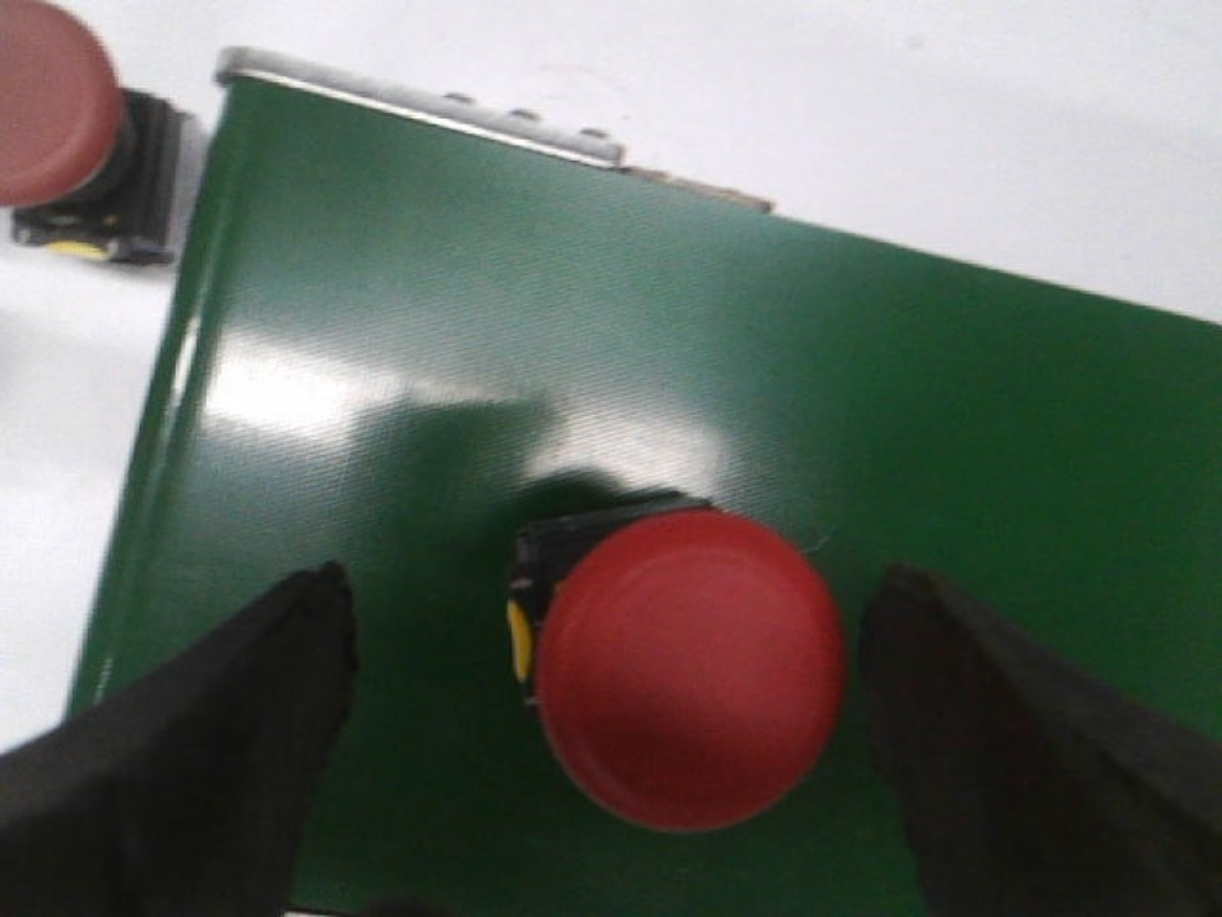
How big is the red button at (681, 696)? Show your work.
Real size ≈ 3.9 cm
Edge pixels: (640, 821), (741, 519)
Size in pixels = sqrt((741 - 640)^2 + (821 - 519)^2) = 318 px
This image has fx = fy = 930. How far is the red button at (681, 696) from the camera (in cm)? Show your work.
Distance = focal length * real size / size in pixels = 930 * 3.9 / 318 = 11.4 cm
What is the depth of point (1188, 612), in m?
0.20
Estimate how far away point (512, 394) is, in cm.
18.4
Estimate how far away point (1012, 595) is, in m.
0.20
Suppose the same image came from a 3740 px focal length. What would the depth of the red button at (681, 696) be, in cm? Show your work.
Distance = focal length * real size / size in pixels = 3740 * 3.9 / 318 = 45.9 cm
